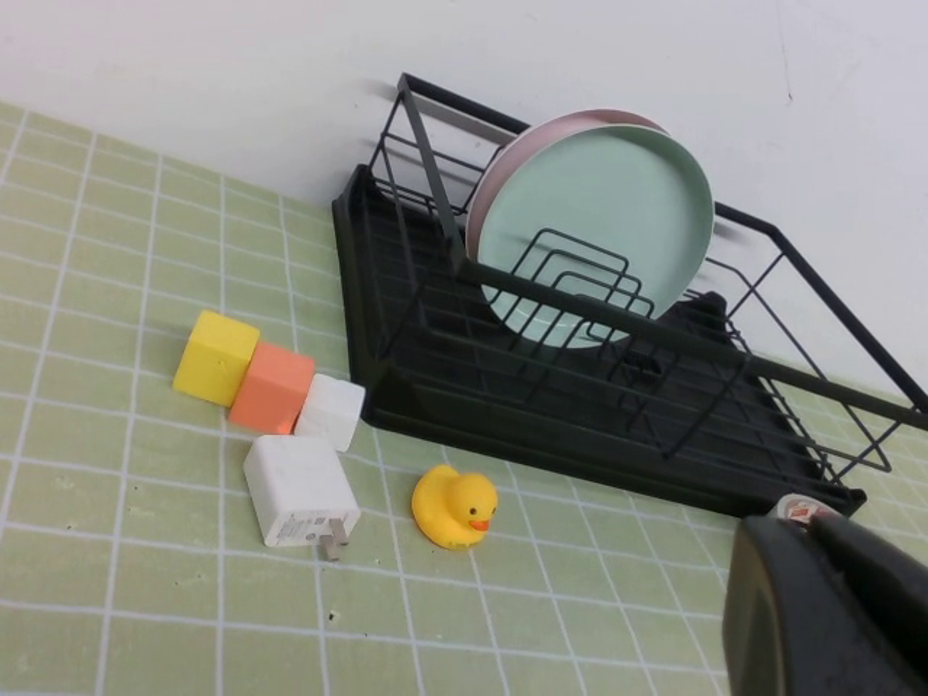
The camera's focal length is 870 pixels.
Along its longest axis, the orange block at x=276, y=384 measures 1.9 in.
